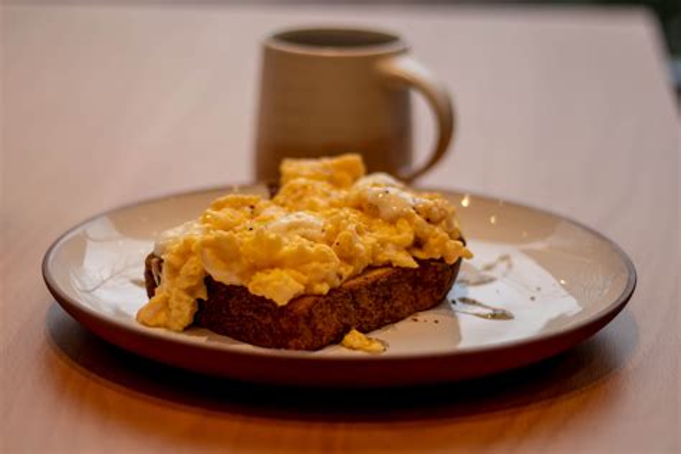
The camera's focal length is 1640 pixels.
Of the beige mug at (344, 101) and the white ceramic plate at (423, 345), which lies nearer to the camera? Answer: The white ceramic plate.
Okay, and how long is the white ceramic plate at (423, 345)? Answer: About 10.5 inches.
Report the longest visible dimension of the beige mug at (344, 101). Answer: About 4.4 inches.
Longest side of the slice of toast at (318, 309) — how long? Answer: About 5.1 inches.
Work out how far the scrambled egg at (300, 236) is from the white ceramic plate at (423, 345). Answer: About 2.9 inches.
